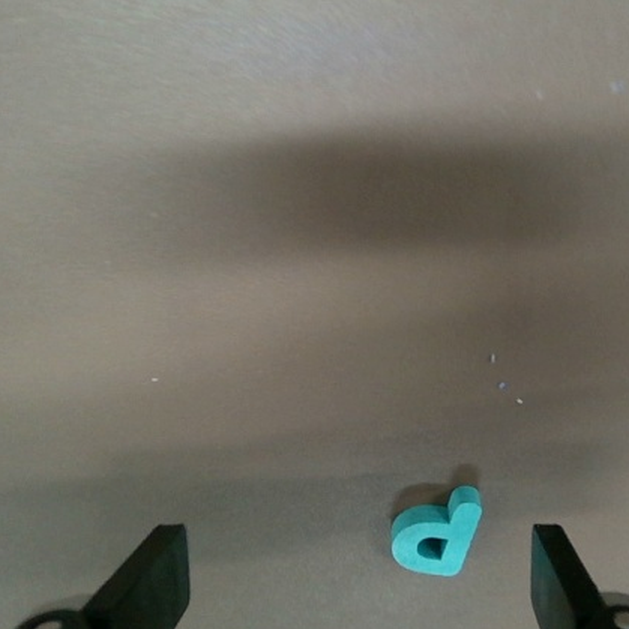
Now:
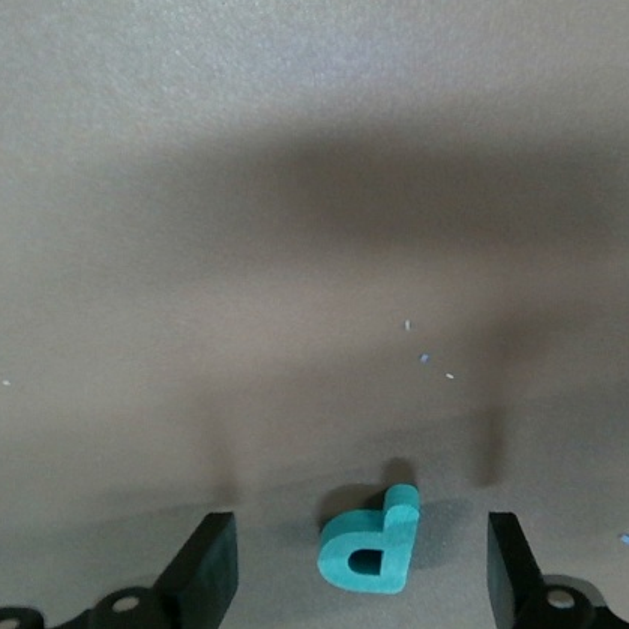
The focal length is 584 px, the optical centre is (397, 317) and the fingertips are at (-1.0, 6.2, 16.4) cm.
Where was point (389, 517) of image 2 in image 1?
[457, 512]
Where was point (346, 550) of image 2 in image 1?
[416, 537]
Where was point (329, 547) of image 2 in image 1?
[403, 534]
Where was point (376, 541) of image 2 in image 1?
[443, 531]
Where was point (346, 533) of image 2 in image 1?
[418, 523]
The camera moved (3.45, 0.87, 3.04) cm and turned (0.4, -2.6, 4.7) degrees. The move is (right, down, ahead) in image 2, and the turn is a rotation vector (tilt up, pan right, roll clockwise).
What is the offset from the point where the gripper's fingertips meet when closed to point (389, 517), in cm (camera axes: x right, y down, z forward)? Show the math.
In image 1: (457, 512)
Lens distortion: small
With the camera's turn undone = (457, 512) rotated by (-0.4, 2.6, -4.7) degrees = (500, 511)
Parallax in x = 500 − 389 = 111 px
Pixels from centre = 500 − 397 = 103 px
Depth = (focal length × move right − pixels from centre × move ahead) / parallax = (584 × 3.45 − 103 × 3.04) / 111 = (2014.8 − 313.12) / 111 = 1701.68 / 111 = 15.3 cm
Right of the camera = (x − centre x) × depth / focal length = (389 − 397) × 15.3 / 584 = -0.2 cm
Down from the camera = (y − centre y) × depth / focal length = (517 − 317) × 15.3 / 584 = 5.2 cm
From the fingertips = (right, down, depth) − fingertips = (-0.2, 5.2, 15.3) − (-1.0, 6.2, 16.4) = (0.8, -1.0, -1.1) cm
Is that point where the fingertips would close? maybe
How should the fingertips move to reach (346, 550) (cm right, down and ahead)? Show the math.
In image 1: (416, 537)
Lens distortion: small
With the camera's turn undone = (416, 537) rotated by (-0.4, 2.6, -4.7) degrees = (461, 539)
Parallax in x = 461 − 346 = 115 px
Pixels from centre = 461 − 397 = 64 px
Depth = (focal length × move right − pixels from centre × move ahead) / parallax = (584 × 3.45 − 64 × 3.04) / 115 = (2014.8 − 194.56) / 115 = 1820.24 / 115 = 15.8 cm
Right of the camera = (x − centre x) × depth / focal length = (346 − 397) × 15.8 / 584 = -1.4 cm
Down from the camera = (y − centre y) × depth / focal length = (550 − 317) × 15.8 / 584 = 6.3 cm
From the fingertips = (right, down, depth) − fingertips = (-1.4, 6.3, 15.8) − (-1.0, 6.2, 16.4) = (-0.4, 0.1, -0.6) cm
Is that point where the fingertips would close? yes
